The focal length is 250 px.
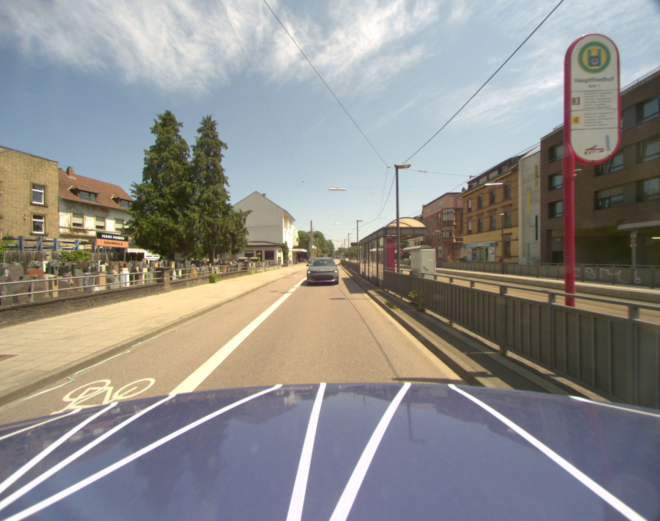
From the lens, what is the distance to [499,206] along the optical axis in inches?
1385

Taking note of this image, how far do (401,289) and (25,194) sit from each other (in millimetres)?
37113

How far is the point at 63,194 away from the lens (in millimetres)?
26976

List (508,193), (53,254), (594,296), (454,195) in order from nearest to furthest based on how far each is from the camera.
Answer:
(594,296) < (53,254) < (508,193) < (454,195)

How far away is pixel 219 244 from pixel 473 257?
39.0 metres

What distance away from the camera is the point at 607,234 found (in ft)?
89.6

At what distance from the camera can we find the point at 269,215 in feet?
150

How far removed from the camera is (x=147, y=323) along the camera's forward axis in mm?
6151

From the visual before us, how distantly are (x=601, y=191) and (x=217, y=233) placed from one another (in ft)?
111

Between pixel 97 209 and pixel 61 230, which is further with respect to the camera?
pixel 97 209

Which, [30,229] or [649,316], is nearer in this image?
[649,316]

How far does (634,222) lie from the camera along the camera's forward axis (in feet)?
64.5

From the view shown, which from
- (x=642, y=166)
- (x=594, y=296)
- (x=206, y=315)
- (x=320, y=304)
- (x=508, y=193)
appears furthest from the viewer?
(x=508, y=193)

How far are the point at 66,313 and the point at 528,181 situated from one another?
39.9 m

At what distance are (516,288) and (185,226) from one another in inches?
980

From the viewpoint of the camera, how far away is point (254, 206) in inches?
1832

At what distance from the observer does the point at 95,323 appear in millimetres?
5976

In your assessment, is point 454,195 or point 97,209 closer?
point 97,209

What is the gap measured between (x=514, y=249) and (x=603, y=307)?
27710 millimetres

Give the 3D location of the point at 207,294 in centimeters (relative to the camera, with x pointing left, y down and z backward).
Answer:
(533, 149, -1069)

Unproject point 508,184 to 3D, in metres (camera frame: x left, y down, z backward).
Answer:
(-23.48, -9.97, -33.67)

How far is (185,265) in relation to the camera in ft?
72.3

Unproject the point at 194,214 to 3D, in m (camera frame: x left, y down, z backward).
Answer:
(12.10, -4.12, -21.83)
